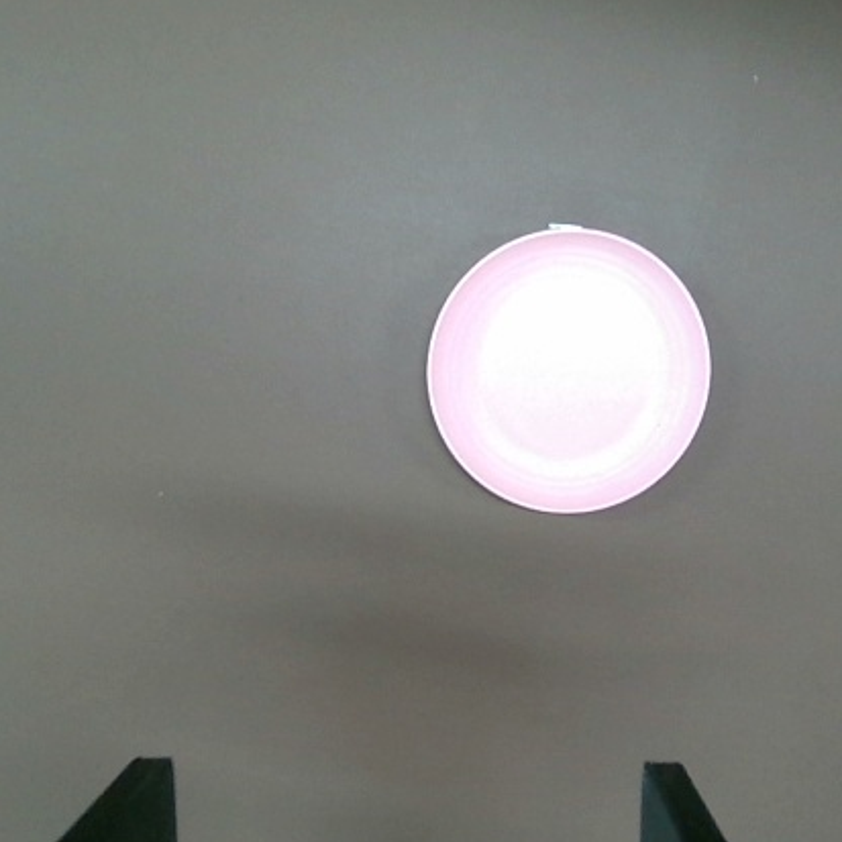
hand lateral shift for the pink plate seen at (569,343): 8.8 cm right
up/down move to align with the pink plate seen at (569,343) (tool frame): 12.4 cm up
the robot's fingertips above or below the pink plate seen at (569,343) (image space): below
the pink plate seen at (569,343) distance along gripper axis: 41.5 cm
